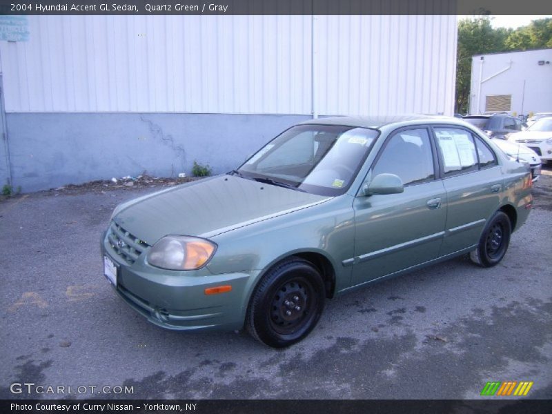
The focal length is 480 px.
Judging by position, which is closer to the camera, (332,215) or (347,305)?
(332,215)

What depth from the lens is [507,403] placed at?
2.97 metres

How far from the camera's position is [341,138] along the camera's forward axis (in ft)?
14.0

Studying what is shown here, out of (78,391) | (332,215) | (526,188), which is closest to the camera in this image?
(78,391)

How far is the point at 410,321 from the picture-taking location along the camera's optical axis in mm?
4016

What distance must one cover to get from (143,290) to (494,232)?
149 inches

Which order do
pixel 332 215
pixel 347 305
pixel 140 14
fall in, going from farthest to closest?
pixel 140 14
pixel 347 305
pixel 332 215

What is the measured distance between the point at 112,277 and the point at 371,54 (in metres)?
8.77

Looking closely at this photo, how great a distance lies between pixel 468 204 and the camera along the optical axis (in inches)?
181

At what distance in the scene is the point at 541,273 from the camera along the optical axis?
514 centimetres

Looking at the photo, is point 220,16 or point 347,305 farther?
point 220,16

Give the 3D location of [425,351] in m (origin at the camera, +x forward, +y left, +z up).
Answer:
(3.53, -1.09, -1.06)

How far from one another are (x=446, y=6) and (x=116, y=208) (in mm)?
9968

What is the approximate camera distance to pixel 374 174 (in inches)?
155

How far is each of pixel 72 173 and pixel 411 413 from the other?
8.09m

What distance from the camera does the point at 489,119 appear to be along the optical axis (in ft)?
48.4

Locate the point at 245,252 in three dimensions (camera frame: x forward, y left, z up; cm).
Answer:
(315, 20, -30)

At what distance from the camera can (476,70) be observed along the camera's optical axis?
33.6 meters

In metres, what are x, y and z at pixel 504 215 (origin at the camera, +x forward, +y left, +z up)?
(5.21, -2.47, -0.09)

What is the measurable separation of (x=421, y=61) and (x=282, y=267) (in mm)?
9315

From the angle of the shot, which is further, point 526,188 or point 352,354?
point 526,188

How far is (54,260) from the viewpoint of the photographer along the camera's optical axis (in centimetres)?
535

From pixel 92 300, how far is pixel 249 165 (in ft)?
6.20
